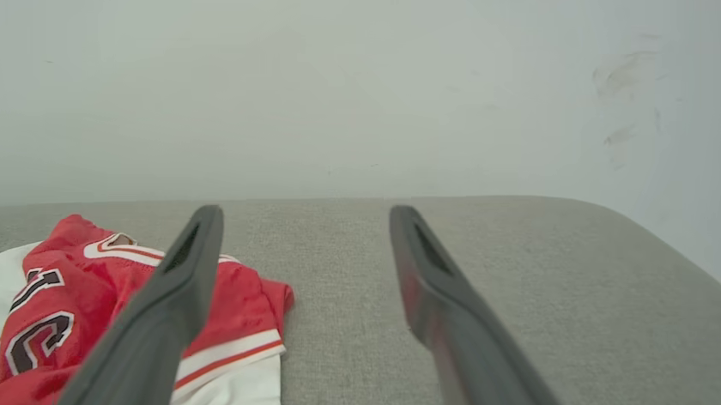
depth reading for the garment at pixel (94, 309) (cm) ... 22.2
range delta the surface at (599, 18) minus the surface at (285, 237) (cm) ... 20.8
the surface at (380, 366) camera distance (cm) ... 27.0
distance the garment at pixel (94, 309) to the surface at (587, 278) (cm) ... 37.0
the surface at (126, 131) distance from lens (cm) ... 60.3
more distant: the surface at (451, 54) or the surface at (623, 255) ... surface at (451, 54)
